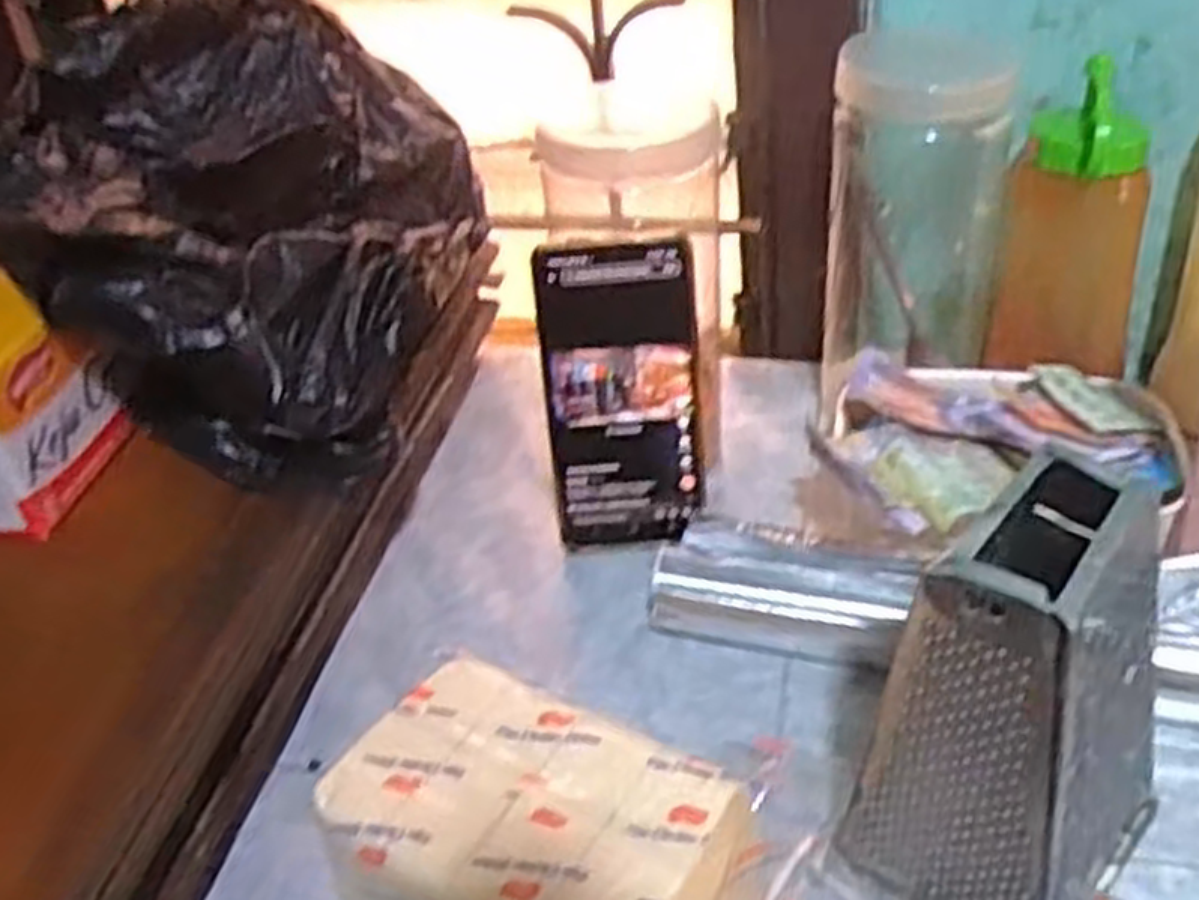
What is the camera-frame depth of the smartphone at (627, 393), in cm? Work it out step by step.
Edge pixels: (609, 241), (637, 542)
True size across the view ≈ 15.0 cm
Size in pixels = √((637 - 609)² + (542 - 241)²) = 302 px
Focal length ≈ 1150 px
Distance = focal length · true size / size in pixels = 1150 · 15.0 / 302 = 57.1 cm
